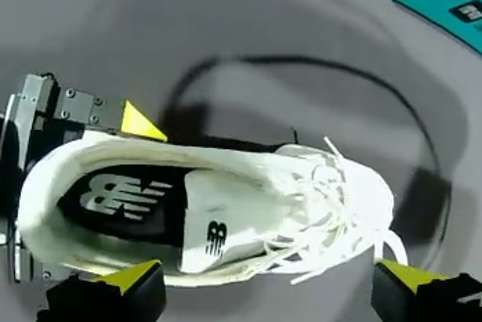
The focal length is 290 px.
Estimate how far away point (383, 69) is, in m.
0.32
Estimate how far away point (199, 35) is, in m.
0.23
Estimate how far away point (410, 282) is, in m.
0.09
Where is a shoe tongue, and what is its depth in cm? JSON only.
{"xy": [232, 216], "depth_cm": 14.5}
